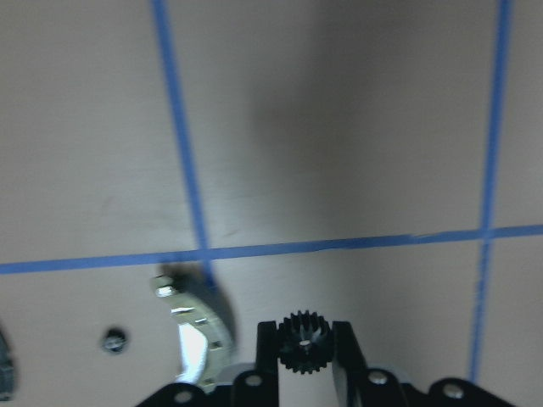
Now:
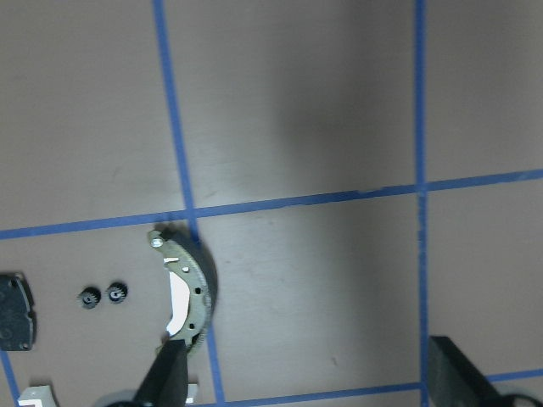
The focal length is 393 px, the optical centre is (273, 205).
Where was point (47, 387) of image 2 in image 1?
out of view
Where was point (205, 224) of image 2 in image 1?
[223, 267]
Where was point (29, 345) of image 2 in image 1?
[11, 394]
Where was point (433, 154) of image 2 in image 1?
[507, 195]
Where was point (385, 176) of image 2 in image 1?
[446, 219]
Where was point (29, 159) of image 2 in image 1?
out of view
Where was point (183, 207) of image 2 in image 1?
[196, 246]
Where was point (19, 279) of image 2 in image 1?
out of view
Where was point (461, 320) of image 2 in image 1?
[512, 375]
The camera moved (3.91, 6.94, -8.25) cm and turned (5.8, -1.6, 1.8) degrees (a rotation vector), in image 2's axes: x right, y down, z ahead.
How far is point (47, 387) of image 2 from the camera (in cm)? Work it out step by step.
Same point in image 1: out of view, so can't triangulate
Depth by eye ≈ 46.3 cm
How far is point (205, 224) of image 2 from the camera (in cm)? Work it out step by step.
Same point in image 1: (223, 267)
Lens distortion: small
Without the rotation = (223, 267) rotated by (-5.8, 1.6, -1.8) degrees = (236, 310)
Disparity in y = 310 - 224 = 86 px
Pixels from centre = 310 - 205 = 105 px
Depth = (focal length · move down - pixels from centre · move ahead) / disparity = (393 · 6.94 - 105 · (-8.25)) / 86 = (2727.42 - (-866.25)) / 86 = 3593.67 / 86 = 41.8 cm
